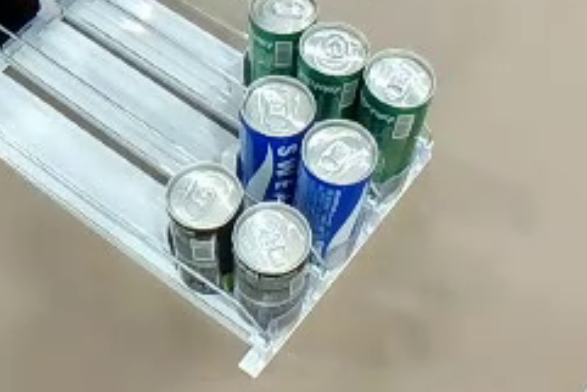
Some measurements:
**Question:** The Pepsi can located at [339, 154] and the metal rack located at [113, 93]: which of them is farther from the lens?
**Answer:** the metal rack

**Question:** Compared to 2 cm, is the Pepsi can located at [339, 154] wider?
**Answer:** yes

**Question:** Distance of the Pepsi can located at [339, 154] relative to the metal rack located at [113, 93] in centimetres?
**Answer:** 26.8 cm

